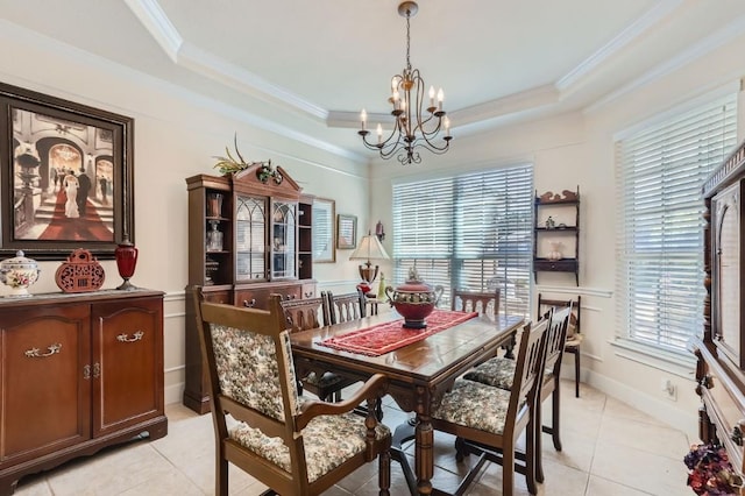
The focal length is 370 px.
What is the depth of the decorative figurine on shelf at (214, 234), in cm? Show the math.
Edges: (214, 220), (214, 252)
Physical size ≈ 28.2 cm
Size in pixels = 252 − 220 = 32 px
Depth = focal length × physical size / size in pixels = 370 × 28.2 / 32 = 326.1 cm
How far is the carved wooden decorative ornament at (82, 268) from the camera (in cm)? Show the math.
Edges: (55, 273), (105, 273)
Physical size ≈ 32.8 cm
Size in pixels = 105 − 55 = 50 px
Depth = focal length × physical size / size in pixels = 370 × 32.8 / 50 = 242.7 cm
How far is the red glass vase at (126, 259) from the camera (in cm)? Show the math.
Edges: (126, 236), (126, 290)
Physical size ≈ 38.5 cm
Size in pixels = 290 − 236 = 54 px
Depth = focal length × physical size / size in pixels = 370 × 38.5 / 54 = 263.8 cm
